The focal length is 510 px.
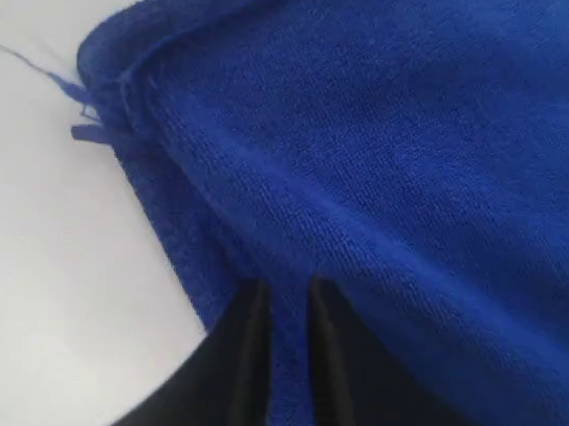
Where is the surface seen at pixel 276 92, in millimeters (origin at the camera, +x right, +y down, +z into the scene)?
(-2, -31, 131)

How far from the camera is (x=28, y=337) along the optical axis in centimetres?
16.2

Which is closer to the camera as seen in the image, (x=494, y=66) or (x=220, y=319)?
(x=220, y=319)

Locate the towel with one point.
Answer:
(387, 139)

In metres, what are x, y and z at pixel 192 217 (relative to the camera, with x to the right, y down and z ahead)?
(-0.024, 0.001, 0.133)

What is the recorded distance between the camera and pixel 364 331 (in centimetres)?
9.3

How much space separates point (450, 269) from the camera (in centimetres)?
13.8

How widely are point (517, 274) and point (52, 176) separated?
0.140 metres

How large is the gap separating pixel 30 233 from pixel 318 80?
0.101 m

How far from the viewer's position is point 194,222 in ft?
0.436

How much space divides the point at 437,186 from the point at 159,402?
0.309 ft

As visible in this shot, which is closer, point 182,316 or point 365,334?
point 365,334

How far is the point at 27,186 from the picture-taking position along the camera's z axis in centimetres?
16.2

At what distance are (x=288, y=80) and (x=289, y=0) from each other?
0.071ft

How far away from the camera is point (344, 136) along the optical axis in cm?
13.5

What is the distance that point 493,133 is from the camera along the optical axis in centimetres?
14.7

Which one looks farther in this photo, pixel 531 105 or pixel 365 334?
pixel 531 105

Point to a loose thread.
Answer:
[9, 50]

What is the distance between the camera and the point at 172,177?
133 millimetres
